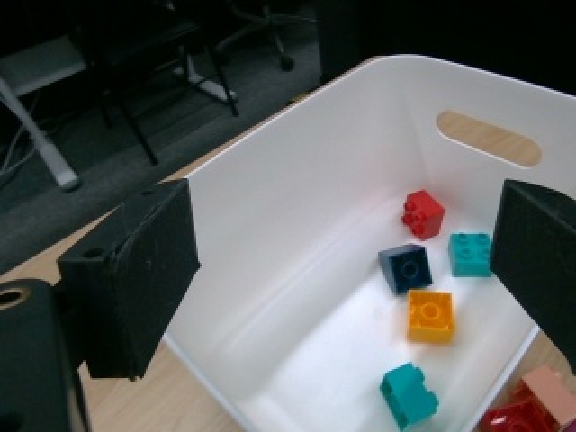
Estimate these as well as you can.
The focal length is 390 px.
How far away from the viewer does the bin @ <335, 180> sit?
It's about 32.8 cm away.
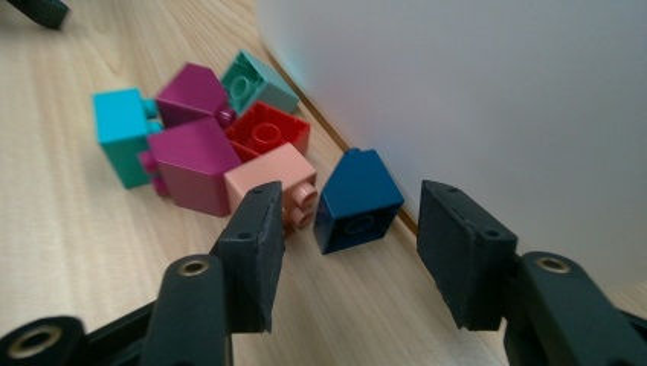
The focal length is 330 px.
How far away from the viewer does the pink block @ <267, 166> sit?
It's about 13.3 cm away.
